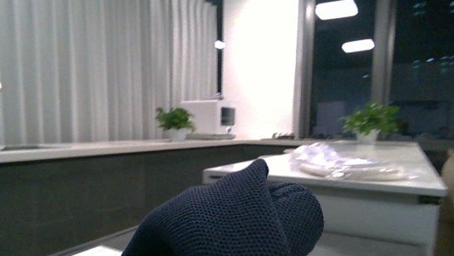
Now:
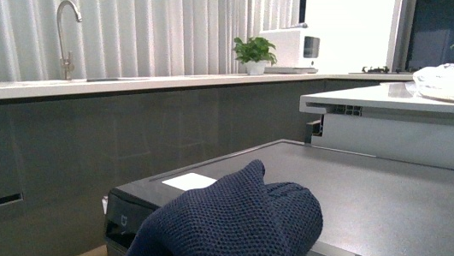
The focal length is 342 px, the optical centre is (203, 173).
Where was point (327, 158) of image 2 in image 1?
hidden
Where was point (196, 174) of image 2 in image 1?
[104, 247]
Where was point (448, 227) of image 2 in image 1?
out of view
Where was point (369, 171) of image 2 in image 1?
hidden
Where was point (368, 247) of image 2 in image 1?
out of view
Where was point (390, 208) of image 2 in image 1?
out of view
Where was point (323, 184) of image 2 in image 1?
hidden
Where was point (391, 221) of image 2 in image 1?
out of view
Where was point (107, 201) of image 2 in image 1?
out of view
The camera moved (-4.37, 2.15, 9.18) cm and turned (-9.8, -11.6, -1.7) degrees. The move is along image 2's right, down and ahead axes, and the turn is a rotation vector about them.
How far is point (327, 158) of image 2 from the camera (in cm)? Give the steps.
Match in image 1: hidden, so can't triangulate
Depth by eye ≈ 72.7 cm
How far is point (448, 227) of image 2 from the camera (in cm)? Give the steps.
Match in image 1: out of view, so can't triangulate
Depth by eye ≈ 41.1 cm
